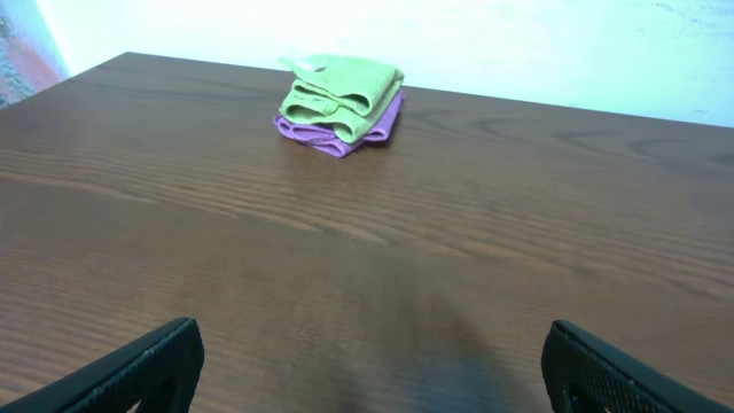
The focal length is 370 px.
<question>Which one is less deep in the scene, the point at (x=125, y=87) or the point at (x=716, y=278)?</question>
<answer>The point at (x=716, y=278)</answer>
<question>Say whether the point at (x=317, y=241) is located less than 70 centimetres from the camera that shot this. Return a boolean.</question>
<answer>True</answer>
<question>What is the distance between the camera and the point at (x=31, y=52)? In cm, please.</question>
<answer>71.9 centimetres</answer>
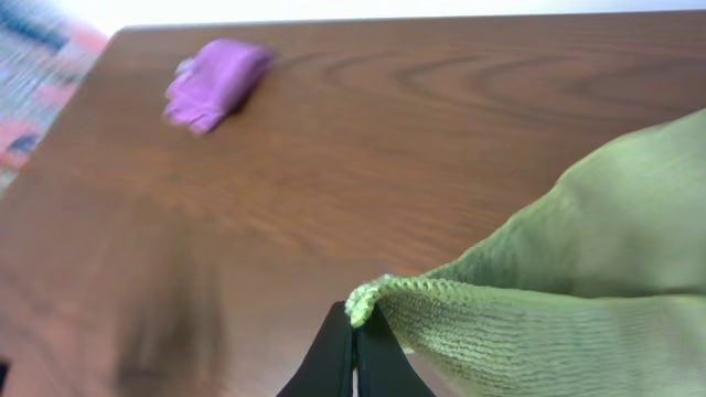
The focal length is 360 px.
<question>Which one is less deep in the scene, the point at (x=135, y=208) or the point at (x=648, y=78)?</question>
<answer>The point at (x=648, y=78)</answer>
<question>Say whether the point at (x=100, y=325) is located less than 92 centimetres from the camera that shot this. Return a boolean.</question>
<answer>True</answer>
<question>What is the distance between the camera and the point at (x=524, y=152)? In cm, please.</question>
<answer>36.3 centimetres</answer>
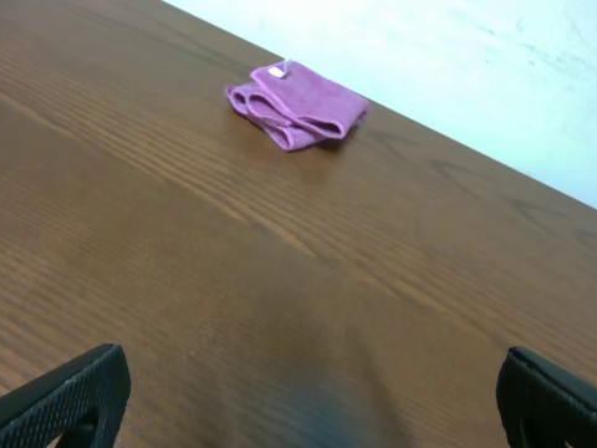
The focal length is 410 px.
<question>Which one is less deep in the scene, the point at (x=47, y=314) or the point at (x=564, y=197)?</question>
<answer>The point at (x=47, y=314)</answer>
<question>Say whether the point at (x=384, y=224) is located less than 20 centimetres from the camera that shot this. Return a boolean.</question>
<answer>False</answer>
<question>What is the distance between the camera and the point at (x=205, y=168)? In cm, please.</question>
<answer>36.6 centimetres</answer>
